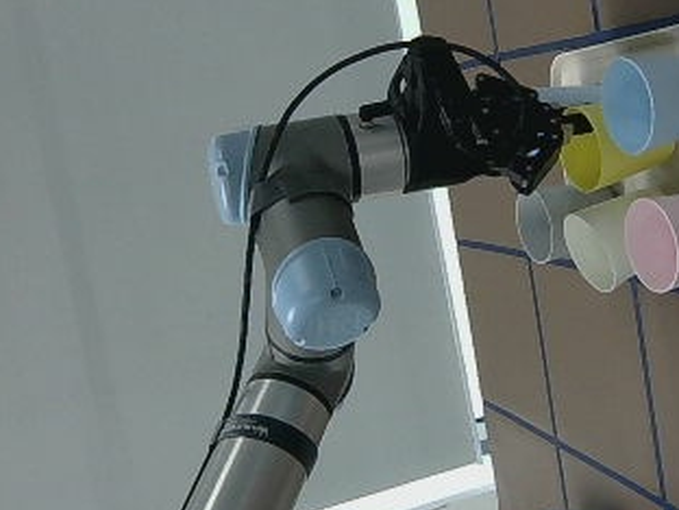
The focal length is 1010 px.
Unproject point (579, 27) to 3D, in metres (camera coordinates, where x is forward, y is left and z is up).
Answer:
(0.976, -0.237, 0.225)

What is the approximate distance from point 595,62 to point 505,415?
61.3 cm

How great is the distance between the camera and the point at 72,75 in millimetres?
2415

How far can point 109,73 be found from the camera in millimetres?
2435

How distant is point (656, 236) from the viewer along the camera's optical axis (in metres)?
0.799

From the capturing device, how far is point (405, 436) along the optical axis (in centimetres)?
266.4

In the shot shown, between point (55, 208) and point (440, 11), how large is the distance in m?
1.384

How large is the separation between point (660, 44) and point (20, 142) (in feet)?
6.078

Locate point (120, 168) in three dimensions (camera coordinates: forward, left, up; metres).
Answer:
(2.459, 0.517, 0.205)

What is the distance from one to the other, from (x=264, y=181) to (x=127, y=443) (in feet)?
6.154

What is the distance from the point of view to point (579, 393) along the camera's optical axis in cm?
115.9

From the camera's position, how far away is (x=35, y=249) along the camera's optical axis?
2.427 m

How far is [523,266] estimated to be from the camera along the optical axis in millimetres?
1239

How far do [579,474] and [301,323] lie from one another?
61.1 centimetres

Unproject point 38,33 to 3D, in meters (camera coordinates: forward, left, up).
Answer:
(2.388, 0.691, 0.510)

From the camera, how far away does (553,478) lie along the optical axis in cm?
129.5

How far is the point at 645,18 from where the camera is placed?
0.865m

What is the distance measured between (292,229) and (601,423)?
21.33 inches
